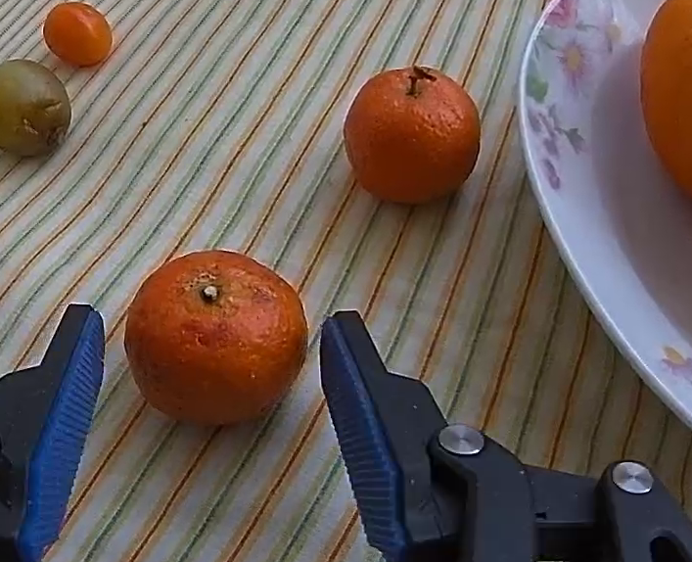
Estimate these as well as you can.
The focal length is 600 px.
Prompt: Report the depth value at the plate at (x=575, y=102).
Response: 15.5 centimetres

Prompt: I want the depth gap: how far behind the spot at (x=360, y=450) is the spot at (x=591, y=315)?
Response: 6.1 centimetres

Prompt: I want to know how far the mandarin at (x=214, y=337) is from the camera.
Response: 11.1 centimetres

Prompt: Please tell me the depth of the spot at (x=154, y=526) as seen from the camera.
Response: 12.6 centimetres

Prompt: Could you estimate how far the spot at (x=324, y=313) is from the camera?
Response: 15.5 centimetres

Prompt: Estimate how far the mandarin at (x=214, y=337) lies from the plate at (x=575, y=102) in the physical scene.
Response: 11.5 centimetres

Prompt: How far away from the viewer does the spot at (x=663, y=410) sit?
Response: 13.6 centimetres

